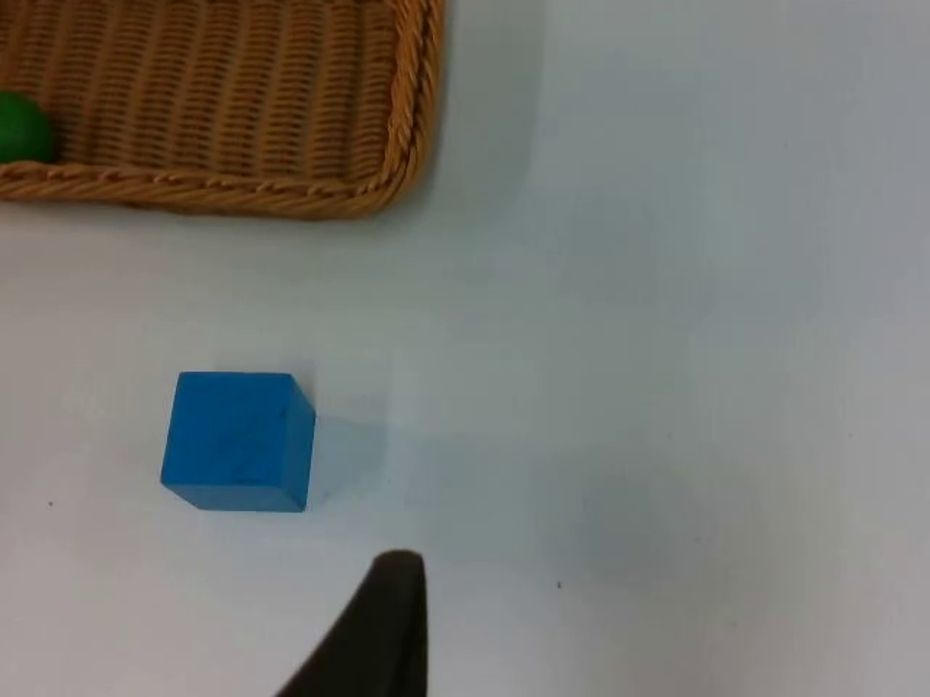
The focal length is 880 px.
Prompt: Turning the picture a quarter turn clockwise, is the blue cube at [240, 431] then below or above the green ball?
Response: below

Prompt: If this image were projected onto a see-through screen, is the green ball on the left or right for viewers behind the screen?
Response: right

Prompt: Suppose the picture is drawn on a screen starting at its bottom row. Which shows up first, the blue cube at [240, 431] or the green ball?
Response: the blue cube

